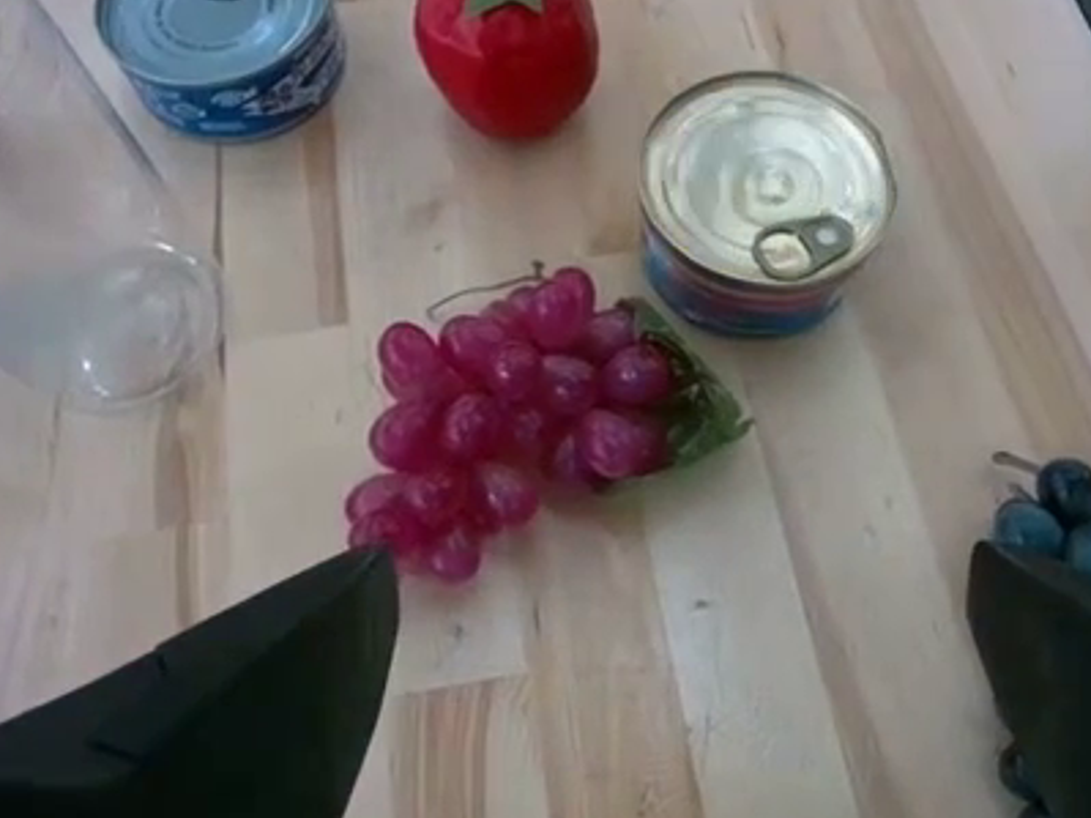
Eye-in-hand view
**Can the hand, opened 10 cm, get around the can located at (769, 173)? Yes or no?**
Yes.

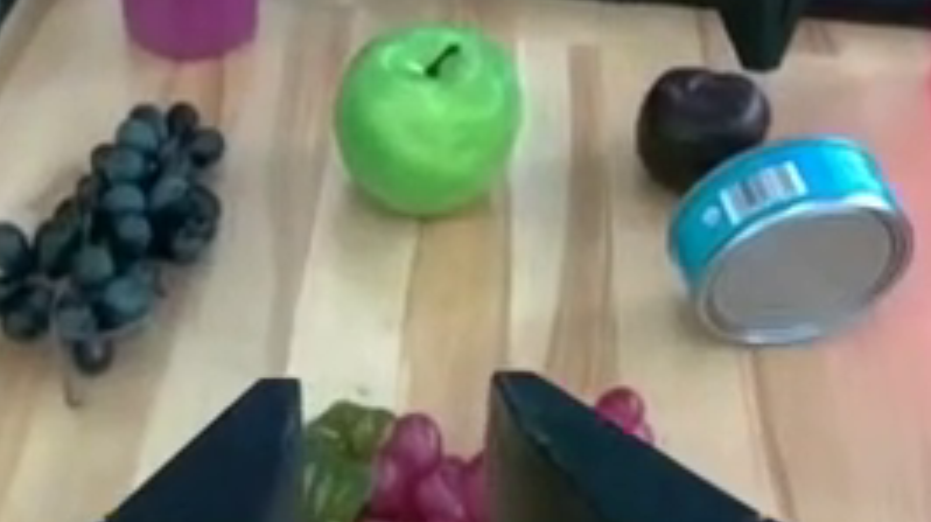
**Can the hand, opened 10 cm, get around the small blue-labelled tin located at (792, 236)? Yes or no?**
Yes.

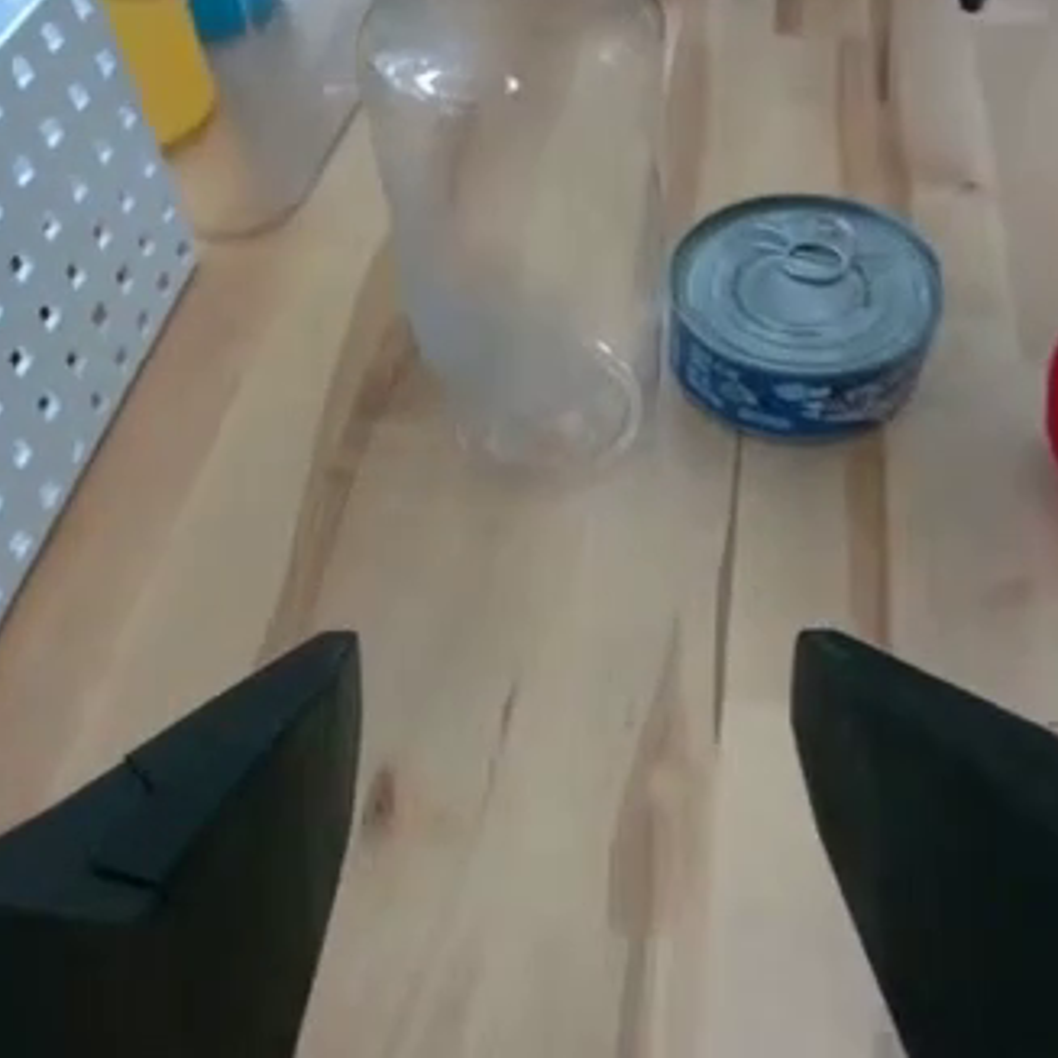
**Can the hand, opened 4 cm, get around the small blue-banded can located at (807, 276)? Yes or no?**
No.

